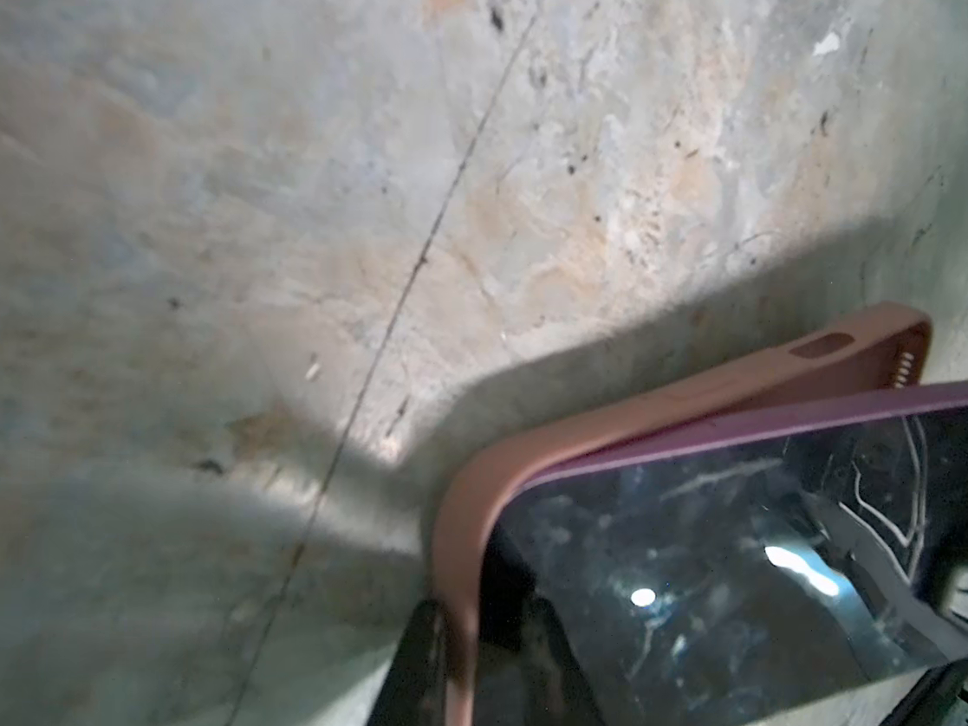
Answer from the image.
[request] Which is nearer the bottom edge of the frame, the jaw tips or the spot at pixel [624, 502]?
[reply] the jaw tips
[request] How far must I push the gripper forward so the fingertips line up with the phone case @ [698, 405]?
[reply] 0.027 m
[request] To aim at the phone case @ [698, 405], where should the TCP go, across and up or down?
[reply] right: 0.042 m, up: 0.021 m
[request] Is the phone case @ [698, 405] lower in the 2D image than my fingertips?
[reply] no
